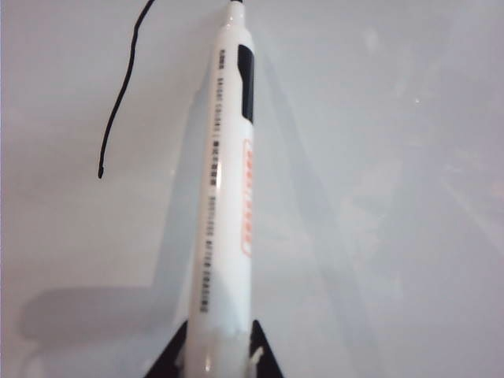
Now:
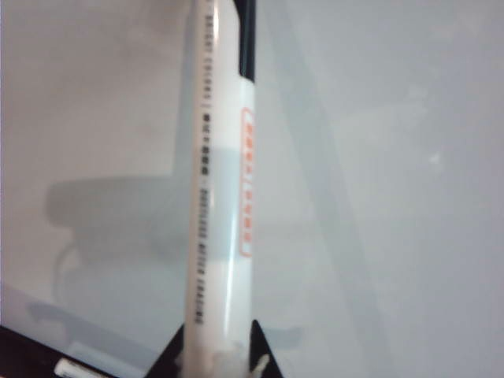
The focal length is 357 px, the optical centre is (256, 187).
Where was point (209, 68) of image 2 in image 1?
moved
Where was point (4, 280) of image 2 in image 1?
out of view
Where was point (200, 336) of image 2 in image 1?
moved
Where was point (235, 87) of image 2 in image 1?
moved
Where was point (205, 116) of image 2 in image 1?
moved
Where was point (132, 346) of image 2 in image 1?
out of view
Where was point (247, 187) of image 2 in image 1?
moved
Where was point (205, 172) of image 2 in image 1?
moved
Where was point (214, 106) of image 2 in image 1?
moved
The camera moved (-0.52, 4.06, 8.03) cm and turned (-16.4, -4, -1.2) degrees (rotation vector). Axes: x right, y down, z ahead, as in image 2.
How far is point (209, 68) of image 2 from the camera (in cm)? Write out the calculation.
Match in image 1: it moved, so can't triangulate
Estimated depth ≈ 8.6 cm
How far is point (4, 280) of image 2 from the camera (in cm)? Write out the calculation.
Match in image 1: out of view, so can't triangulate
Estimated depth ≈ 29.6 cm
